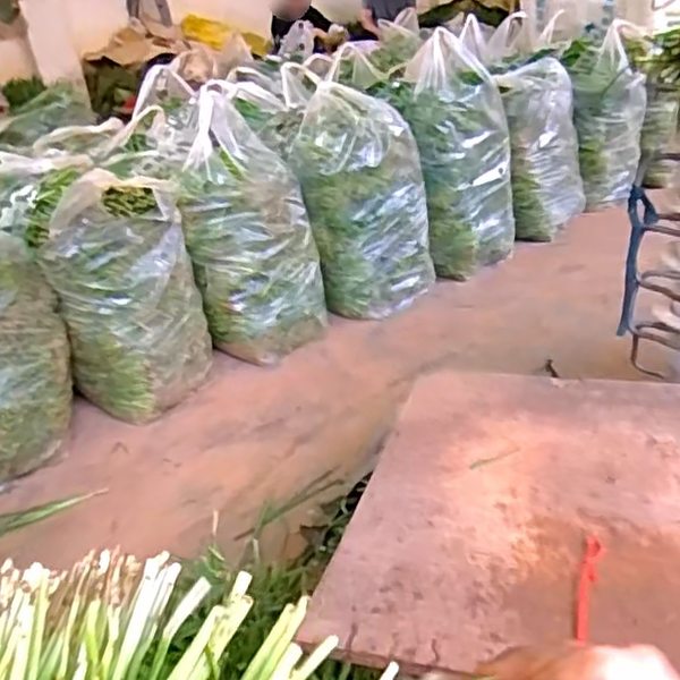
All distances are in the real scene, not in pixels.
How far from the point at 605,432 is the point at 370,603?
12.33 inches

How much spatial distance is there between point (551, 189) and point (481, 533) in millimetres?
1749

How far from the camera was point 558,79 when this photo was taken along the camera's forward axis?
2.044 m

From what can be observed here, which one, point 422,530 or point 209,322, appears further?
point 209,322

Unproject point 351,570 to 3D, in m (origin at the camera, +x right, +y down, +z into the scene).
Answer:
(0.010, 0.193, 0.590)

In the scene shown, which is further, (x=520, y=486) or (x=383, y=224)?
(x=383, y=224)

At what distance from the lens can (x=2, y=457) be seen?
1.351 meters

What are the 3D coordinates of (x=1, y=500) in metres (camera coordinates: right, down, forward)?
(-0.633, 0.300, 1.323)

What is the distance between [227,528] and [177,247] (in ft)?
1.982

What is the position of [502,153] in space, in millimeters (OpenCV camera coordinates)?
(442, -507, 1921)

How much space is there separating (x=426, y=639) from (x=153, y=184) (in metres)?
1.131

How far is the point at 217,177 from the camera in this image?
150.8 centimetres

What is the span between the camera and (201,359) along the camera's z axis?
1573 mm

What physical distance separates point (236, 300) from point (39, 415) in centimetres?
47.9

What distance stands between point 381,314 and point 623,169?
3.325ft

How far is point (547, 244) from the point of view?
2.116 m

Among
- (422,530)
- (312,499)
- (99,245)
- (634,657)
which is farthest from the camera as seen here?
(99,245)

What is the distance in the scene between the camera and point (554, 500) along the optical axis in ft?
2.091

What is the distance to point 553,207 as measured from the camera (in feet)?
7.241

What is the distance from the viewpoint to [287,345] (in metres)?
1.683

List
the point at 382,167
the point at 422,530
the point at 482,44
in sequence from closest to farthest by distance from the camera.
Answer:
the point at 422,530 < the point at 382,167 < the point at 482,44

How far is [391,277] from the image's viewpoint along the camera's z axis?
1.798 m

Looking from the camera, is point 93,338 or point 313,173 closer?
point 93,338
